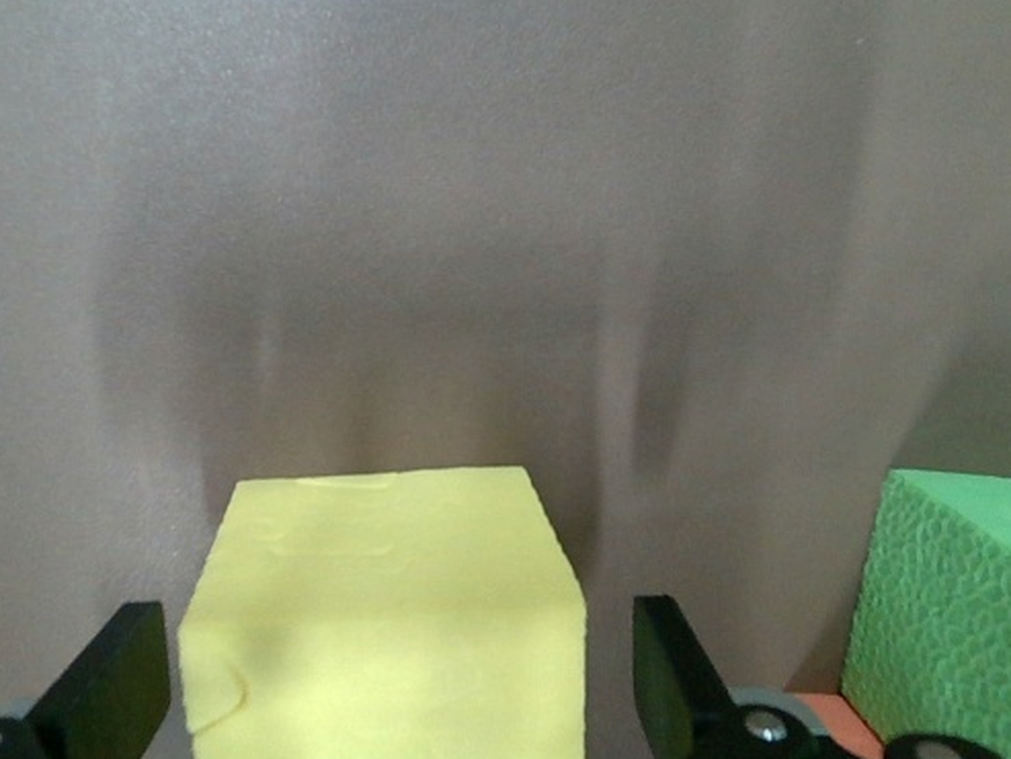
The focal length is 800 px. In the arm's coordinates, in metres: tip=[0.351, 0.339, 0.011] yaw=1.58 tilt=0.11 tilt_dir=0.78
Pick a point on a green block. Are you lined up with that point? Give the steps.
Green block: pixel (979, 614)
Spot straight below the gripper: (401, 610)
Offset right in the image: about 0.116 m
Offset up in the image: about 0.000 m
Image right, in the arm's axes = (cos(yaw), sin(yaw)) = (cos(1.58), sin(1.58)) = (-0.009, 1.000)
Image up, in the arm's axes = (-sin(yaw), cos(yaw)) = (-1.000, -0.009)
Move = offset right * image right + offset up * image up = 0.116 * (-0.009, 1.000) + 0.000 * (-1.000, -0.009) = (-0.001, 0.116) m
Goal = tip + move = (0.351, 0.339) + (-0.001, 0.116) = (0.350, 0.455) m
Distance to move = sqrt((-0.001)^2 + 0.116^2) = 0.116 m
Lined up (within 0.02 m)? 0.116 >= 0.02, so no
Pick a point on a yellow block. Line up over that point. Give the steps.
Yellow block: pixel (382, 626)
Spot straight below the gripper: (401, 610)
Offset right in the image: about -0.004 m
Offset up in the image: about 0.023 m (measured in the arm's xy plane; from this camera angle, the point appears below the landing spot)
Image right, in the arm's axes = (cos(yaw), sin(yaw)) = (cos(1.58), sin(1.58)) = (-0.009, 1.000)
Image up, in the arm's axes = (-sin(yaw), cos(yaw)) = (-1.000, -0.009)
Move = offset right * image right + offset up * image up = -0.004 * (-0.009, 1.000) + 0.023 * (-1.000, -0.009) = (-0.023, -0.004) m
Goal = tip + move = (0.351, 0.339) + (-0.023, -0.004) = (0.328, 0.335) m
Distance to move = sqrt((-0.023)^2 + (-0.004)^2) = 0.023 m
Lined up already (within 0.02 m)? 0.023 >= 0.02, so no
